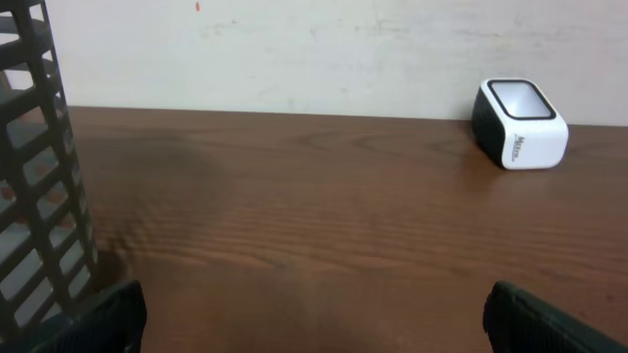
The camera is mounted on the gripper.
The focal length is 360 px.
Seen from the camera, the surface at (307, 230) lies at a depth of 0.36 m.
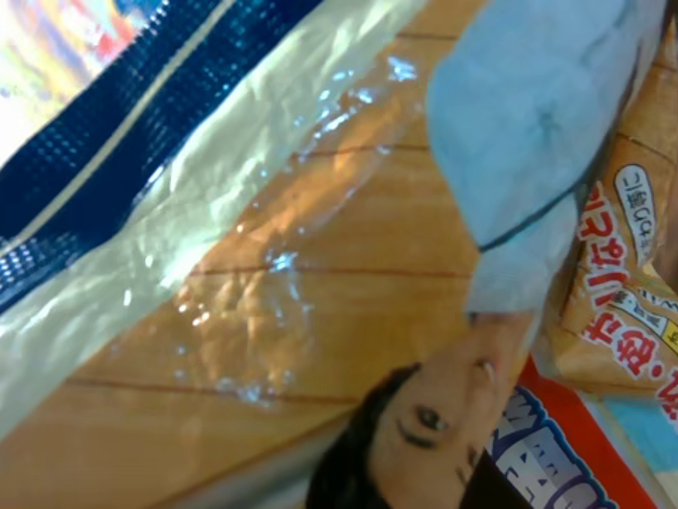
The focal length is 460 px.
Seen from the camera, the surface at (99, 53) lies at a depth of 0.99 m.
